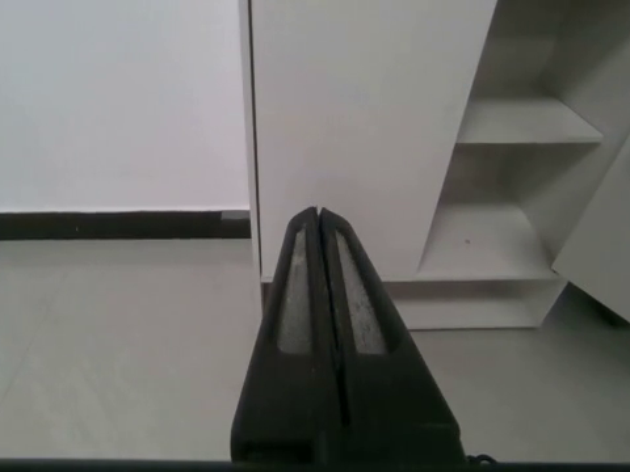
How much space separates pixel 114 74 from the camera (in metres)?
0.631

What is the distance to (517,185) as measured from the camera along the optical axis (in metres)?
0.733

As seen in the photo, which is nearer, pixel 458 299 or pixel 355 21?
pixel 355 21

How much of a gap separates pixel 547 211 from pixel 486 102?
18.8 cm

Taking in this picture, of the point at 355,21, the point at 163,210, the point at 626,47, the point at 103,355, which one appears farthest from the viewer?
the point at 163,210

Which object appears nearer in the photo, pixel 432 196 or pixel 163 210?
pixel 432 196

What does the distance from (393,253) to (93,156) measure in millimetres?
519

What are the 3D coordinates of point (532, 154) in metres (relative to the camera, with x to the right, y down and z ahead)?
(0.333, -0.126, 0.690)

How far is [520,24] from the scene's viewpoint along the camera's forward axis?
0.620m

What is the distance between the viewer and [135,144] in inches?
27.60

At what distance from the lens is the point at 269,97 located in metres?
0.430

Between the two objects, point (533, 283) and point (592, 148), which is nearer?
point (592, 148)

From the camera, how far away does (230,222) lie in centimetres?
80.6

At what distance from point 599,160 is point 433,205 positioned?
209 mm

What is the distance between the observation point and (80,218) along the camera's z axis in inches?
30.05

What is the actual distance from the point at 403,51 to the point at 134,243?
0.607 metres

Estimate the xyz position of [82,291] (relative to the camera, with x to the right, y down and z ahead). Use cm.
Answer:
(-40.2, 9.6, 71.1)

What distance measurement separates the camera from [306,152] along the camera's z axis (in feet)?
1.558

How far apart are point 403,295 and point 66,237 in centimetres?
62.6

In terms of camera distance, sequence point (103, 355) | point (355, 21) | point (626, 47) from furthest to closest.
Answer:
point (103, 355) → point (626, 47) → point (355, 21)

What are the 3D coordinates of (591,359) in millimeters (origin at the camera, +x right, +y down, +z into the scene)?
(427, 193, 695)

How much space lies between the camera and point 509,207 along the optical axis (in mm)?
732

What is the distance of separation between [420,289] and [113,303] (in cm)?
51.3
